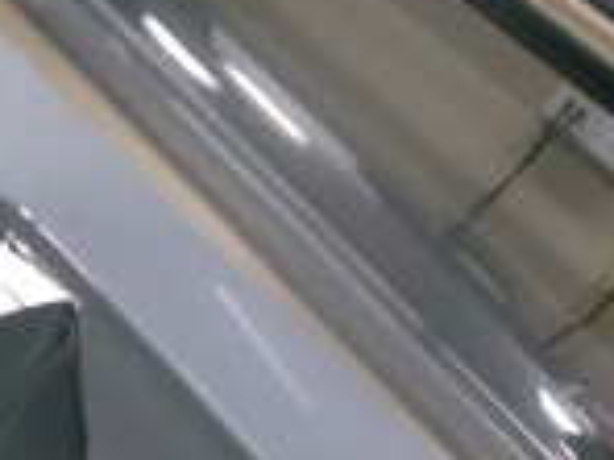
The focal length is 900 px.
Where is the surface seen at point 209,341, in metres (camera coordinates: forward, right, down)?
(0.312, -0.034, 0.039)

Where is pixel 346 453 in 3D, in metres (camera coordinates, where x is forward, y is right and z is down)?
(0.288, 0.013, 0.073)

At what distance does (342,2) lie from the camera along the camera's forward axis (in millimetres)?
1520

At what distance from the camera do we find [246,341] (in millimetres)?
304

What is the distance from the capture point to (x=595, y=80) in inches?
39.04

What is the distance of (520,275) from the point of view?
1.462 metres

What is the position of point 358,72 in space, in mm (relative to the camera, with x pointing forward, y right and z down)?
(1531, 87, -260)

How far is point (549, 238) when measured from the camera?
4.679ft

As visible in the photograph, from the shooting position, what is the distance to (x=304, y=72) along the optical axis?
158.1 cm

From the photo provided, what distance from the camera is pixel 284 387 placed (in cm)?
29.7

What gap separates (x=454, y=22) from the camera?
1.434 meters

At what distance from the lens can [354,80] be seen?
60.46 inches
